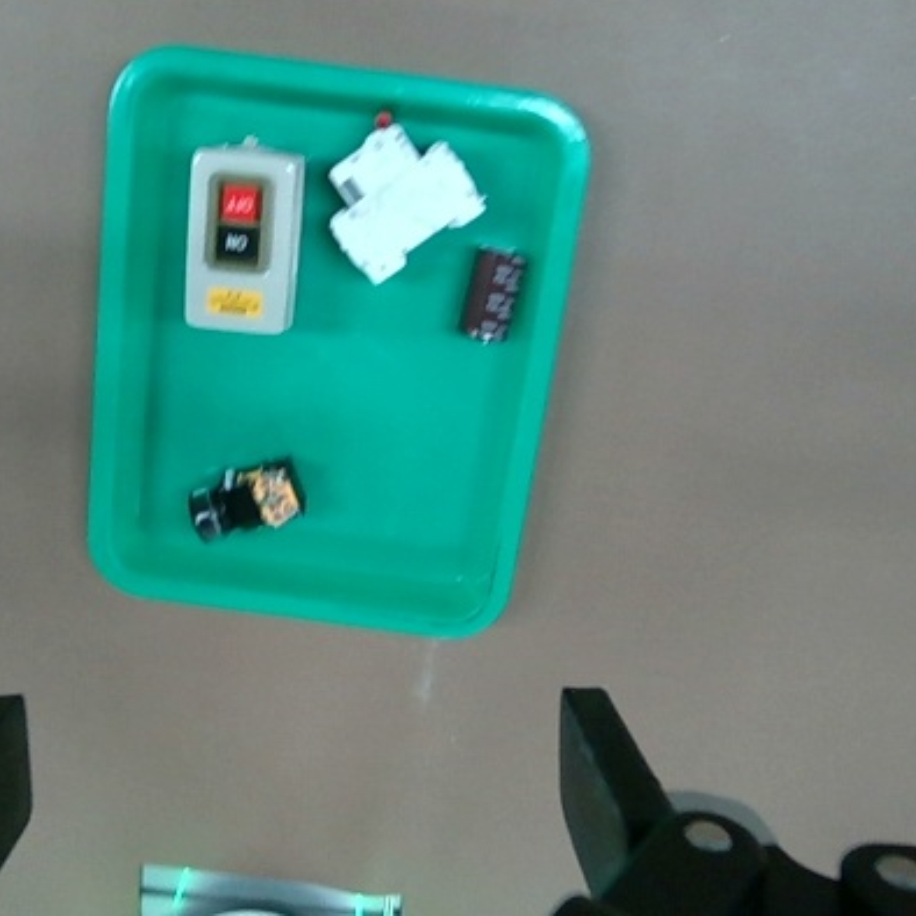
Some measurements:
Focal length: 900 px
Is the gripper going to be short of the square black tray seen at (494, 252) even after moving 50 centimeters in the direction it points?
Not visible
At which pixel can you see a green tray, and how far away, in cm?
(303, 591), 57.8 centimeters
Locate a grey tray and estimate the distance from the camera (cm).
Can't see any grey tray
